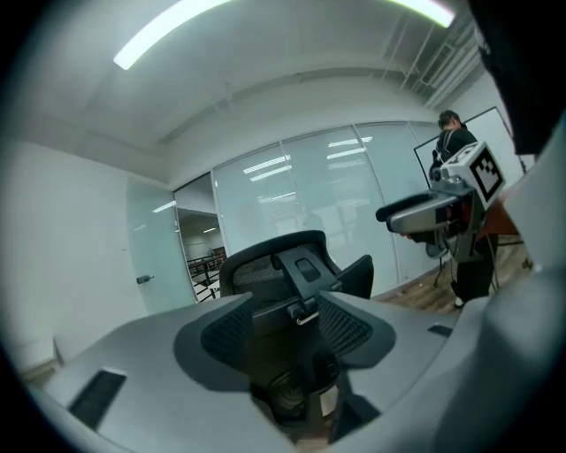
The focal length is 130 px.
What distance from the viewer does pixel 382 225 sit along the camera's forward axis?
57.23 inches
